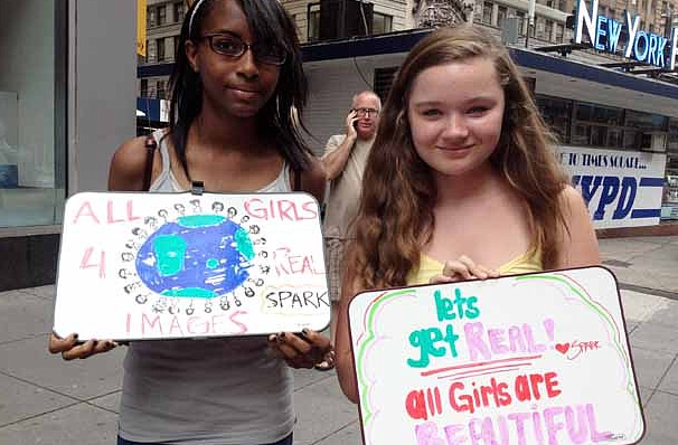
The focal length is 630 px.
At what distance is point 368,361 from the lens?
1.32 metres

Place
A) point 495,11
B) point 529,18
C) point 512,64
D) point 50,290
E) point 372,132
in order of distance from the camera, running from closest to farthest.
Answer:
point 512,64, point 372,132, point 50,290, point 529,18, point 495,11

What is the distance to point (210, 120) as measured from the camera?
1.66 m

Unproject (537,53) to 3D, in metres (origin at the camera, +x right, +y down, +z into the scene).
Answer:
(3.31, -2.83, 10.55)

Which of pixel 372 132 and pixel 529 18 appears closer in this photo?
pixel 372 132

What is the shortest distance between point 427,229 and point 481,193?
0.16 m

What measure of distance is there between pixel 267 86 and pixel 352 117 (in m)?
2.92

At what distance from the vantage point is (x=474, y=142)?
1.41 m

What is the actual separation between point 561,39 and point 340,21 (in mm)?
44398

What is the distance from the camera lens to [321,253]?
155cm

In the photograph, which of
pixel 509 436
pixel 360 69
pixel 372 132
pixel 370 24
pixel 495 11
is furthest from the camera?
pixel 495 11

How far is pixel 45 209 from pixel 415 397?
6.42 m

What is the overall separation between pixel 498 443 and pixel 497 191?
1.95ft

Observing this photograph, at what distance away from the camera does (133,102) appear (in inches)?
272

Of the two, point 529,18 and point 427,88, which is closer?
point 427,88

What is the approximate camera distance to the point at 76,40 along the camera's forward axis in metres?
6.63

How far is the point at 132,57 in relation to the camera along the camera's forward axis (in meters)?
6.88

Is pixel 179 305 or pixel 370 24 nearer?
pixel 179 305

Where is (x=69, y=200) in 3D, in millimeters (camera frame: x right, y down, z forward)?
(-639, -52, 1482)

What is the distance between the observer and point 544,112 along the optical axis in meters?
13.1

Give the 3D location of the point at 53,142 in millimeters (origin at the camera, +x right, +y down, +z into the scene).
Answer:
(-3126, -875, 6824)

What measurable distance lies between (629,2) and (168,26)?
44691 mm

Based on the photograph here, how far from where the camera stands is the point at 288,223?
1560 millimetres
